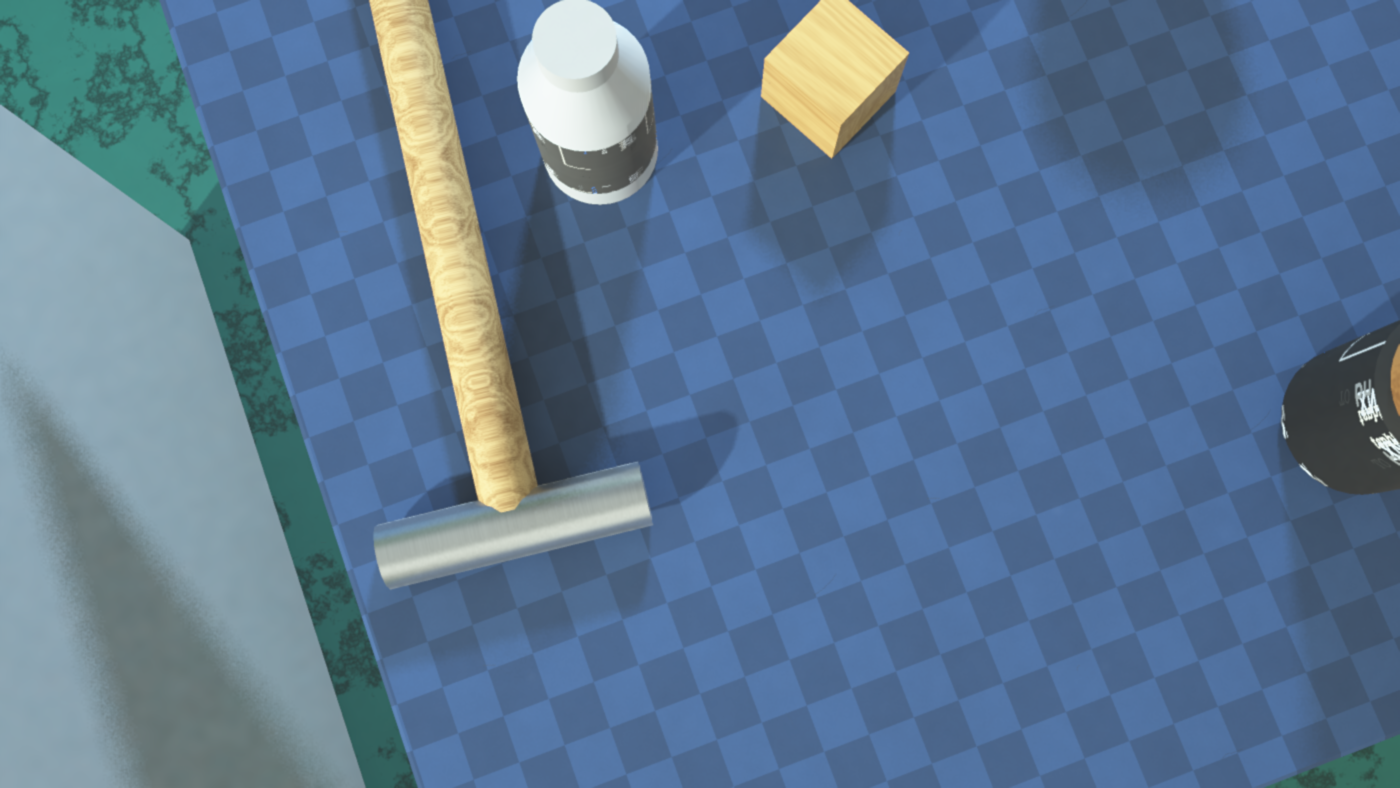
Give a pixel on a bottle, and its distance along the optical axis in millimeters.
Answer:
(589,102), 503 millimeters

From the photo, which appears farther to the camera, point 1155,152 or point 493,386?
point 1155,152

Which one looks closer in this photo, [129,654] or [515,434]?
[515,434]

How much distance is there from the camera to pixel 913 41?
608 millimetres

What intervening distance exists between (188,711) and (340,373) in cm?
44.3

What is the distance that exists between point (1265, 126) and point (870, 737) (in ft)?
1.034

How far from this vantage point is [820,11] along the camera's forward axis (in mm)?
567

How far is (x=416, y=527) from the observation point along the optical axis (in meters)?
0.552

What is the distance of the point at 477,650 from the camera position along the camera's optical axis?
1.863 feet

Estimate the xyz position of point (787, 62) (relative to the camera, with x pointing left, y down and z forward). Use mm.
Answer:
(-36, -136, 563)

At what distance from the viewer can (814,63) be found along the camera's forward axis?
563 mm

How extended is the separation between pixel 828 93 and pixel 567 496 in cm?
19.5

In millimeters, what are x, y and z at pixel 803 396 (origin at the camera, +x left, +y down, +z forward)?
(-44, 1, 584)

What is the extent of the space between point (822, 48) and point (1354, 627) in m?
0.324

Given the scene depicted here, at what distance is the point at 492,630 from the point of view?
56.9 cm

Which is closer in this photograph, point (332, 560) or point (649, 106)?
point (649, 106)

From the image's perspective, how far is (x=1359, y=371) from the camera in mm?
508

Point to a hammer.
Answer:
[475, 353]

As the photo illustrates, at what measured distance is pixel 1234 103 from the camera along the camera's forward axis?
603mm
